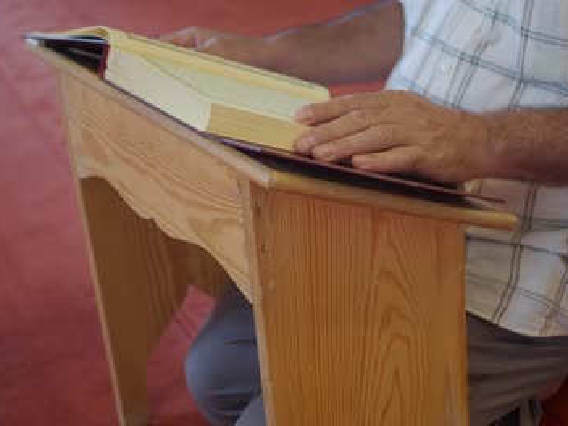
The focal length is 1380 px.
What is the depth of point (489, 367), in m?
1.439
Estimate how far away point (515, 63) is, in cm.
141.1
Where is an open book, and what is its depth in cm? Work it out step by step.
Pixel: (212, 94)
Endpoints: (31, 33), (480, 197)
Apparent span = sqrt((480 - 31)^2 + (197 - 33)^2) = 478 px
Physical span: about 42.0 cm
Distance = focal length * physical span / apparent span = 1380 * 42.0 / 478 = 121.3 cm
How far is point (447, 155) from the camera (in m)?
1.195
